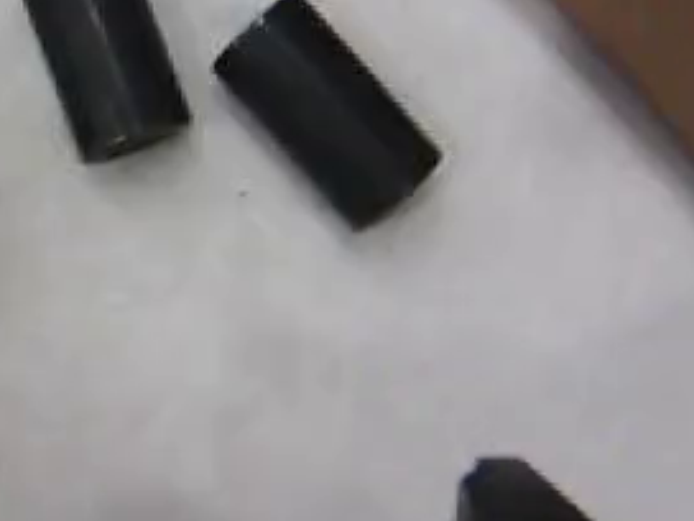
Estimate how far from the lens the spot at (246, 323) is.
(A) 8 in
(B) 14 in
A
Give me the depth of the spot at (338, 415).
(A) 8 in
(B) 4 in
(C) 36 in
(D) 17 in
A
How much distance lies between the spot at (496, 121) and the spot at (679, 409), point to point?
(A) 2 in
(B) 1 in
A
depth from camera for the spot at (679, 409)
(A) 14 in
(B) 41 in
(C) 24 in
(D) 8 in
D
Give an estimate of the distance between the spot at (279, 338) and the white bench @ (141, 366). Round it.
1 in
